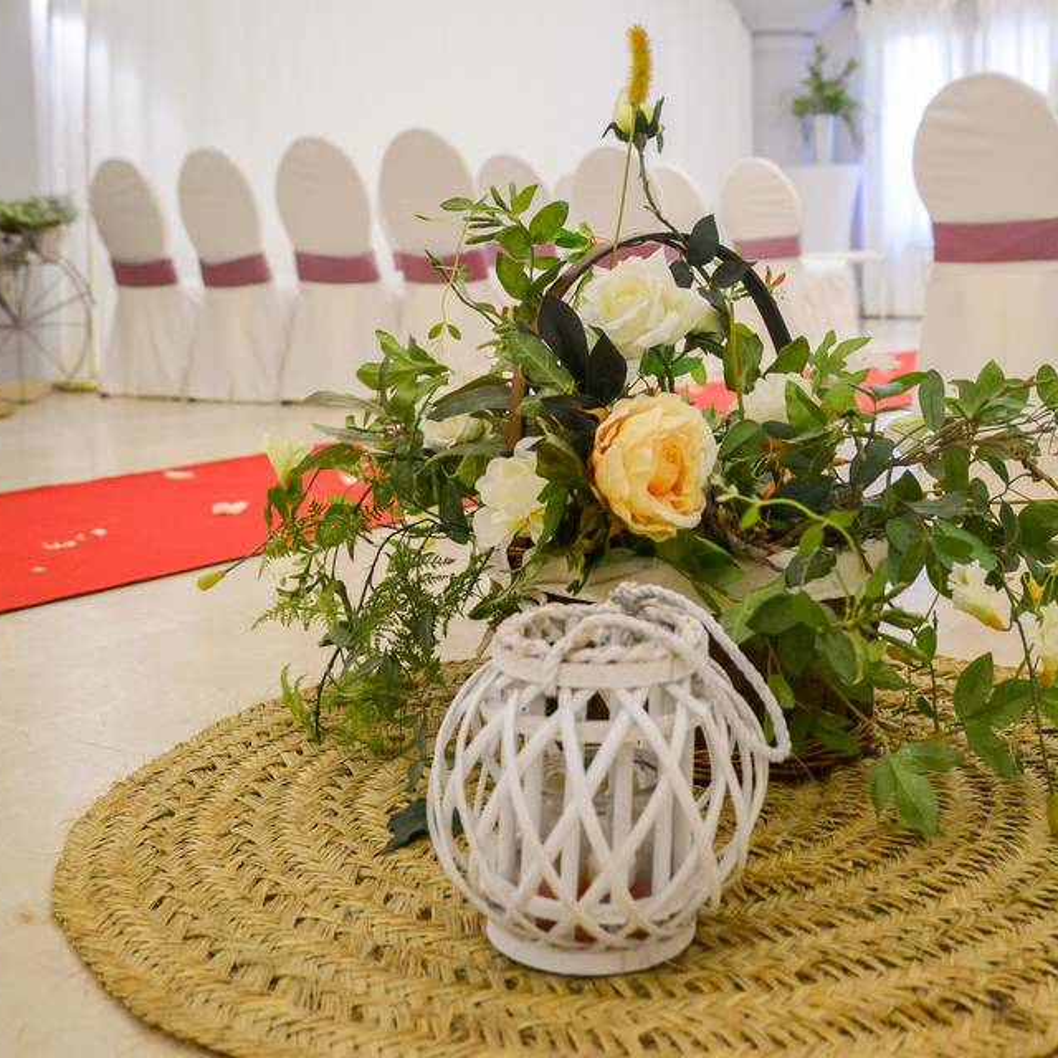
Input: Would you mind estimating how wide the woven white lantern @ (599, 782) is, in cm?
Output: 19
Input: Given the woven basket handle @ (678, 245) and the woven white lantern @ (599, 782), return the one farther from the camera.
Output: woven basket handle
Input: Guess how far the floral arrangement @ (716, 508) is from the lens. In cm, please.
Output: 150
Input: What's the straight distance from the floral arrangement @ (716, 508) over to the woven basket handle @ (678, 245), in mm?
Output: 185
